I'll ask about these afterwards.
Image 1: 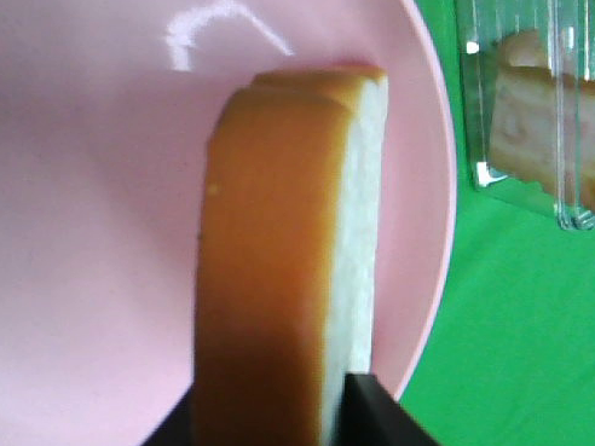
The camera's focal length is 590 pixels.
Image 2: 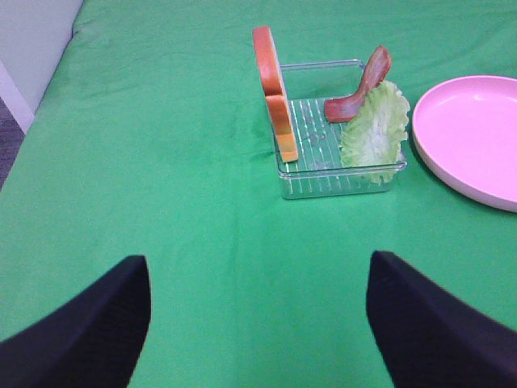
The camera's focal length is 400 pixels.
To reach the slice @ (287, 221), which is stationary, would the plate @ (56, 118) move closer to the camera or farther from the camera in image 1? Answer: closer
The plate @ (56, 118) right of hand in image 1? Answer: No.
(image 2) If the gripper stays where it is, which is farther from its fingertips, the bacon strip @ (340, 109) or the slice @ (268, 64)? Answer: bacon strip
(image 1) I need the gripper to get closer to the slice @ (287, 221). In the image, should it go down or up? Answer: up
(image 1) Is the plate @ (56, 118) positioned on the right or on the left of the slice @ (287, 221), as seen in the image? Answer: left
